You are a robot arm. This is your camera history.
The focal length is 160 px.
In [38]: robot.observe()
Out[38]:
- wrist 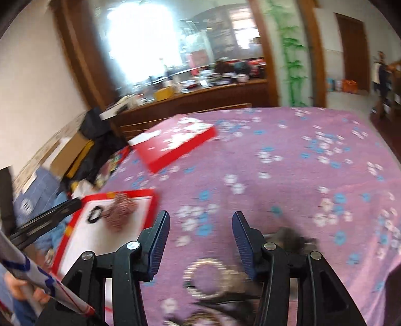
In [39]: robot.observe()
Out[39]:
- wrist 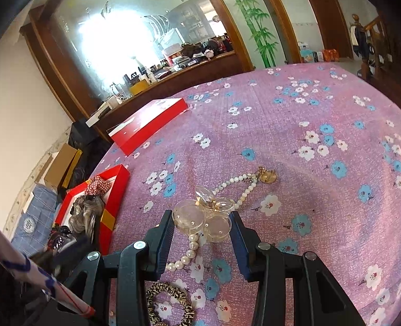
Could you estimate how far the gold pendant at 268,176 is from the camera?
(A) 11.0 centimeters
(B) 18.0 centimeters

B

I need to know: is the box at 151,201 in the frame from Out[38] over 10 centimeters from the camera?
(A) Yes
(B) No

A

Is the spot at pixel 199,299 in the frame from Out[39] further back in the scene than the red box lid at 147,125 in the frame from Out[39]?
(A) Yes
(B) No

B

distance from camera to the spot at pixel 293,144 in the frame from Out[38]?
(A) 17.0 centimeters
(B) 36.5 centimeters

B

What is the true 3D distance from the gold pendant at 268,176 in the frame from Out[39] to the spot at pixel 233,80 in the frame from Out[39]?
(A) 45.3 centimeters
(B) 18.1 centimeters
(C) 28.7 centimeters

A

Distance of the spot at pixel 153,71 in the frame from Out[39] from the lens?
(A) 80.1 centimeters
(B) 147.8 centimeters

A

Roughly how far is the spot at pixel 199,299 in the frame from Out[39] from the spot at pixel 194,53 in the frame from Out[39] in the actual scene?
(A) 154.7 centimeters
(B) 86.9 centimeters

B

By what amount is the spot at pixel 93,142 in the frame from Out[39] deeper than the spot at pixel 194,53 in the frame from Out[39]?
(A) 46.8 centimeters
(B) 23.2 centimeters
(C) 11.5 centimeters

A

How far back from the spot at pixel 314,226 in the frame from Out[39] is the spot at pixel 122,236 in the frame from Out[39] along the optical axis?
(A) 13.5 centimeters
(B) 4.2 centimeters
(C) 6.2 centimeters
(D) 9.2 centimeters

D

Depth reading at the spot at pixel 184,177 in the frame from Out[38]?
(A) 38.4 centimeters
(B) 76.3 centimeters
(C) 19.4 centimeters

A

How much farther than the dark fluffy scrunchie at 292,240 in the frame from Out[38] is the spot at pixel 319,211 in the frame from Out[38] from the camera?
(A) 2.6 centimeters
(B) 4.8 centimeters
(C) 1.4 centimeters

B

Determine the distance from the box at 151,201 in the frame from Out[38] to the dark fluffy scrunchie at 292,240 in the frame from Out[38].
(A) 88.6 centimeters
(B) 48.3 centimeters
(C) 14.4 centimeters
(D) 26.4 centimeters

D

